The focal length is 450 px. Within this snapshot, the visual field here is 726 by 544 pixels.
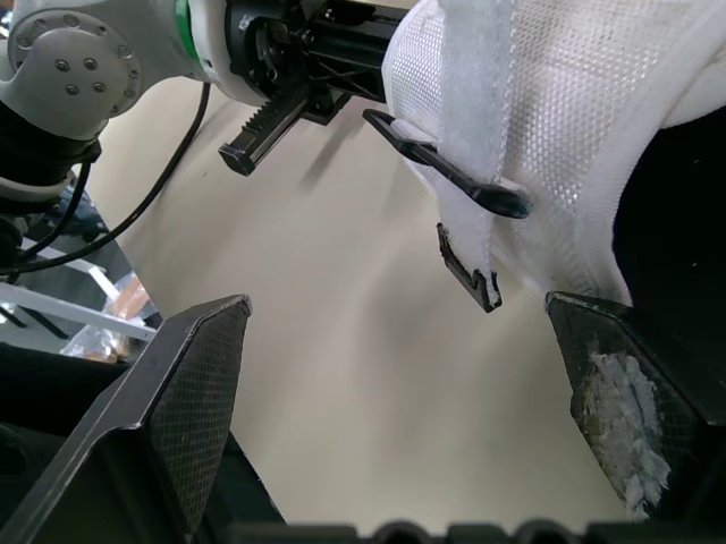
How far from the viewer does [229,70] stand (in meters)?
0.182

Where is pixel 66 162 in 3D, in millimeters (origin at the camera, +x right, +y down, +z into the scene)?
(-162, -63, 239)

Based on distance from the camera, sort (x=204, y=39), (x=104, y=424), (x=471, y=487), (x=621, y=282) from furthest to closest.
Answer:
(x=204, y=39) > (x=471, y=487) > (x=621, y=282) > (x=104, y=424)

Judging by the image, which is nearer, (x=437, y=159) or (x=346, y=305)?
(x=437, y=159)

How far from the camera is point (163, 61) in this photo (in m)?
0.201

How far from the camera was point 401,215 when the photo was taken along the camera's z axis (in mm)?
187

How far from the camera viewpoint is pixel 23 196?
0.246 metres

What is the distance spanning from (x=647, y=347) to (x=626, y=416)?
0.013 metres

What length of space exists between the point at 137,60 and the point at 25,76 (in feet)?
0.145

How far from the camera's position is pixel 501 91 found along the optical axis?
0.079 m

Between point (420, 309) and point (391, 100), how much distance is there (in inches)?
2.88

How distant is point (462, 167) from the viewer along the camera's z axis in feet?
0.310

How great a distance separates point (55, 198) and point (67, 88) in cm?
10.3

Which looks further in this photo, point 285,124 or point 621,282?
point 285,124

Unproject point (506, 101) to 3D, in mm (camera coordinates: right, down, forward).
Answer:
(26, -32, 80)

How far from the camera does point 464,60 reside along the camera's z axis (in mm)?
83

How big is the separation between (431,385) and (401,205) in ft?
0.258

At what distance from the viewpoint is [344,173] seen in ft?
0.711

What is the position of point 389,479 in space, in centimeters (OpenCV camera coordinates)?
(0.9, 6.6, 14.5)

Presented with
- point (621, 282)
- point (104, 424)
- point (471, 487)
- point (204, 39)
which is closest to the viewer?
point (104, 424)

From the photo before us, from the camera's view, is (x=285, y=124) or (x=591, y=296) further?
(x=285, y=124)

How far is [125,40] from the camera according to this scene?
0.188 meters

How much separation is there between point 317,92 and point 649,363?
165mm
